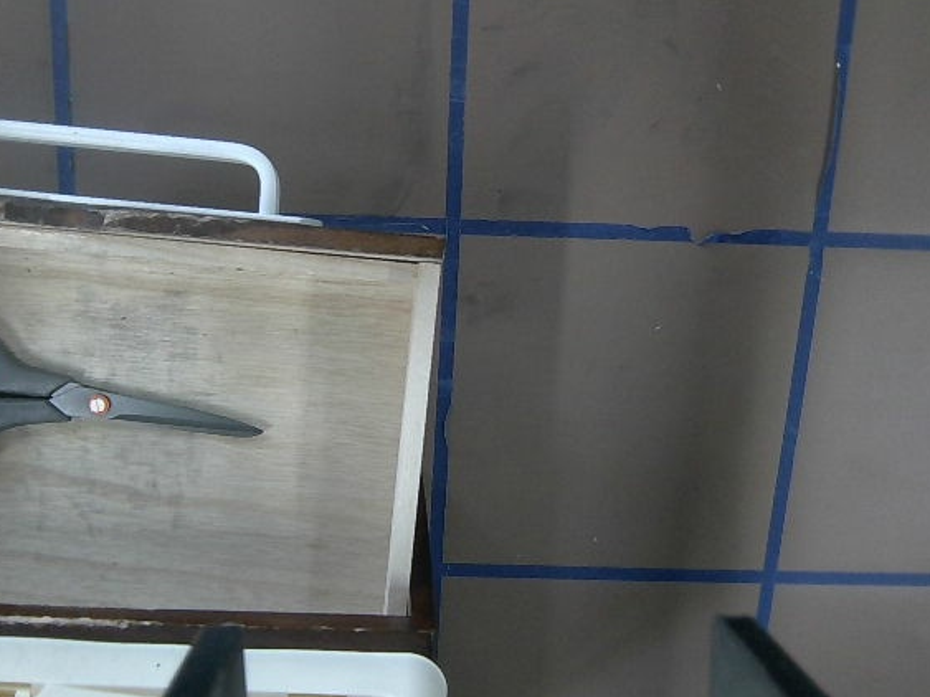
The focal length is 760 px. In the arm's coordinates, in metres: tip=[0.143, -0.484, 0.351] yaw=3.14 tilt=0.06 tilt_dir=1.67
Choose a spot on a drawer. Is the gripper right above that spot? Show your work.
Drawer: at (413, 440)
Spot straight below the gripper: (431, 363)
Gap right in the image ≈ -0.012 m
Gap up in the image ≈ -0.014 m
Image right, in the arm's axes = (cos(yaw), sin(yaw)) = (cos(3.14), sin(3.14)) = (-1.000, 0.002)
Image up, in the arm's axes = (-sin(yaw), cos(yaw)) = (-0.002, -1.000)
Move = gap right × image right + gap up × image up = -0.012 × (-1.000, 0.002) + (-0.014) × (-0.002, -1.000) = (0.012, 0.014) m
Goal = tip + move = (0.143, -0.484) + (0.012, 0.014) = (0.155, -0.470) m
Length of the move = √(0.012² + 0.014²) = 0.018 m
Lined up (within 0.02 m)? 0.018 < 0.02, so yes
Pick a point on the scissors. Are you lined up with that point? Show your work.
Scissors: at (30, 405)
Spot straight below the gripper: (431, 363)
Gap right in the image ≈ -0.196 m
Gap up in the image ≈ 0.007 m (as if seen from straight overhead; perspective puts the point's pixel below the landing spot)
Image right, in the arm's axes = (cos(yaw), sin(yaw)) = (cos(3.14), sin(3.14)) = (-1.000, 0.002)
Image up, in the arm's axes = (-sin(yaw), cos(yaw)) = (-0.002, -1.000)
Move = gap right × image right + gap up × image up = -0.196 × (-1.000, 0.002) + 0.007 × (-0.002, -1.000) = (0.196, -0.007) m
Goal = tip + move = (0.143, -0.484) + (0.196, -0.007) = (0.339, -0.491) m
Length of the move = √(0.196² + (-0.007)²) = 0.196 m
Lined up (within 0.02 m)? 0.196 ≥ 0.02, so no
